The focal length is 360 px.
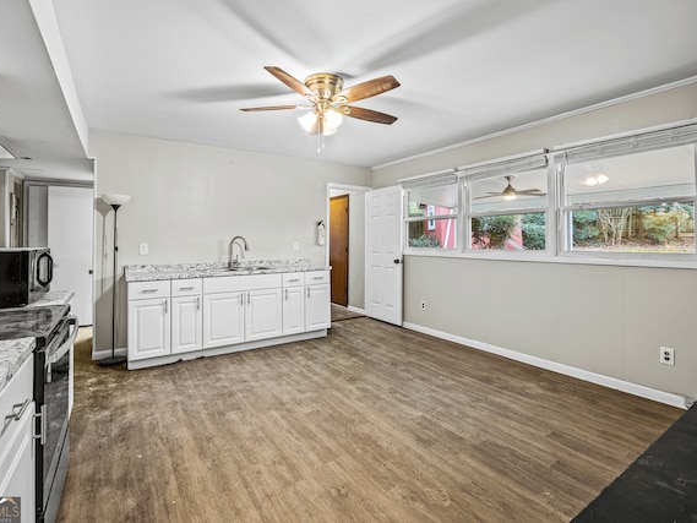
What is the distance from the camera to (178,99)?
2.93 metres

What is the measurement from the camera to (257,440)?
2196mm

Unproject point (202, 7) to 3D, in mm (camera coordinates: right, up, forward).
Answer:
(-744, 1288, 1809)

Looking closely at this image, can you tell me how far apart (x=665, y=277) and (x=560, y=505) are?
206 centimetres

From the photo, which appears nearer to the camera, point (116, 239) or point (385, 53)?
point (385, 53)

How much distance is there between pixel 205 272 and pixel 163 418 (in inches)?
65.1

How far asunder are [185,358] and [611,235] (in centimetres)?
411

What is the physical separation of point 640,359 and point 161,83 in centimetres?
426

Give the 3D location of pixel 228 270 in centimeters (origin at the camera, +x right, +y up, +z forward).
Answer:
(-144, -10, 426)

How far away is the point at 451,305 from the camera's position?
442cm

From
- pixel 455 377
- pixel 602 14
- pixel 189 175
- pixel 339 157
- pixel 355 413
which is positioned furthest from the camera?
pixel 339 157

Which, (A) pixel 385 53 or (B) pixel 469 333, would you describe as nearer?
(A) pixel 385 53

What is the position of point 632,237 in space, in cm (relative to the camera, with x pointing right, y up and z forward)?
(232, 20, 306)

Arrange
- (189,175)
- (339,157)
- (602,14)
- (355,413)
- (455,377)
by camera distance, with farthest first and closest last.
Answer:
1. (339,157)
2. (189,175)
3. (455,377)
4. (355,413)
5. (602,14)

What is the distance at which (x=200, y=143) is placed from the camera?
13.7 feet

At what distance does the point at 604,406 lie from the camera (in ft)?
9.01

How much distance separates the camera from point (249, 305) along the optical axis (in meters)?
3.95

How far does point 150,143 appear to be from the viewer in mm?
3877

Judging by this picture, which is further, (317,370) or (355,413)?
(317,370)

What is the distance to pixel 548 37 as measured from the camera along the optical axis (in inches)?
83.6

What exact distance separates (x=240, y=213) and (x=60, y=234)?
2.61 metres

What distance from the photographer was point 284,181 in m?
4.83

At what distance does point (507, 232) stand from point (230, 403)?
10.5 ft
